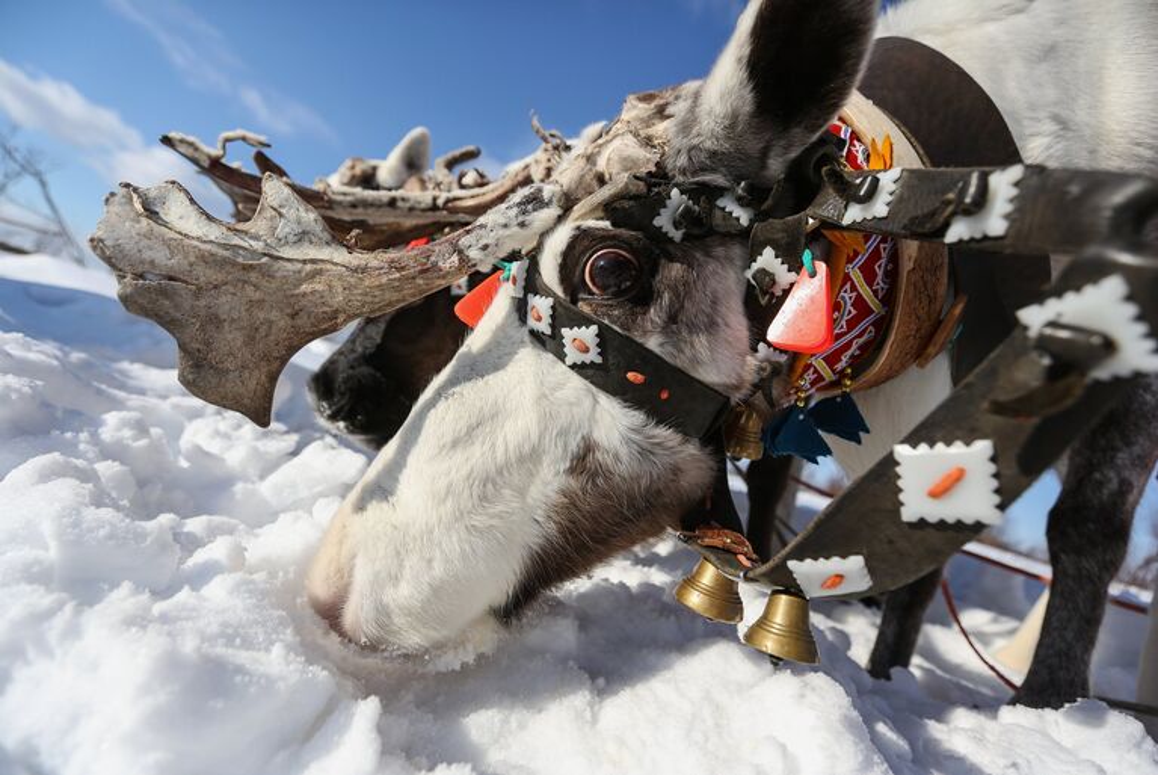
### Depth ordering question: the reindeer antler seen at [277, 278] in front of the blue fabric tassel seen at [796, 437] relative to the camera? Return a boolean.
true

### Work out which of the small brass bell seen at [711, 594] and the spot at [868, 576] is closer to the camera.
spot at [868, 576]

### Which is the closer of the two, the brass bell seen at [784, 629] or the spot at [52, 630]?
spot at [52, 630]

